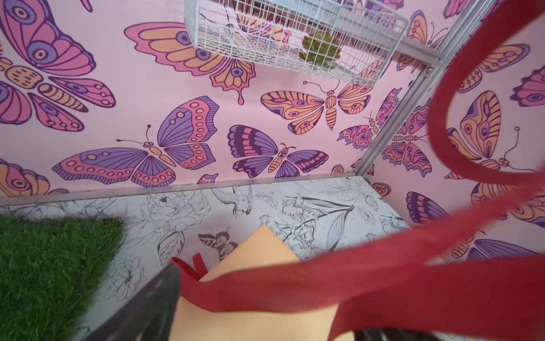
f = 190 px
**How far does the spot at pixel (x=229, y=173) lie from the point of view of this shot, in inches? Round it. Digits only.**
21

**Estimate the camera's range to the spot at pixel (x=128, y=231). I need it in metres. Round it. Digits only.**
0.37

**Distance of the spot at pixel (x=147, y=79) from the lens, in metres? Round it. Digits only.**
0.33

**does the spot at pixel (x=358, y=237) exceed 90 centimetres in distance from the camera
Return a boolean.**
False

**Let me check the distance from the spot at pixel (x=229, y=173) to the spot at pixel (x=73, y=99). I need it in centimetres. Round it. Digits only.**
33

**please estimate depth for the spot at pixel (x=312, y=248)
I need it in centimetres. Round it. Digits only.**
44

